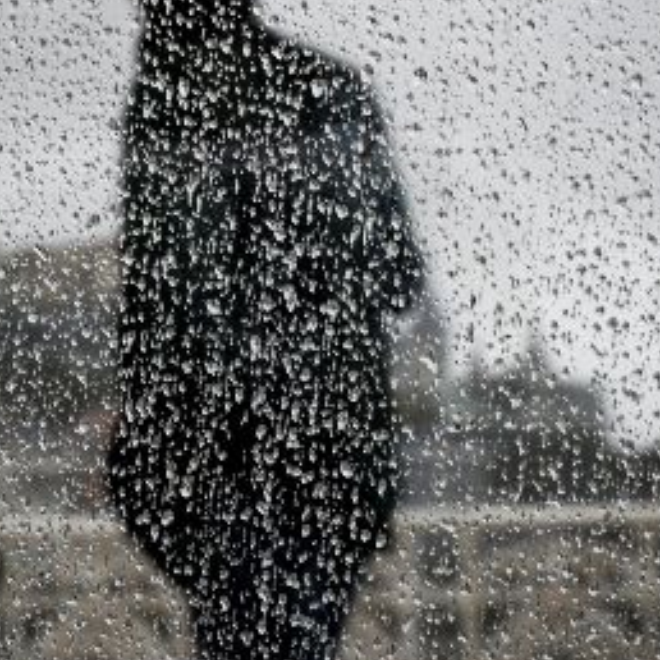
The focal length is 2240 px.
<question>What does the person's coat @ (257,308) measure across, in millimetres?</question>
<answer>About 407 mm across.</answer>
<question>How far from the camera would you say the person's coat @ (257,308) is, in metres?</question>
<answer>That's 3.233 m.</answer>
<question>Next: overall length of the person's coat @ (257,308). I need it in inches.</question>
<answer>I'd guess 30.8 in.</answer>
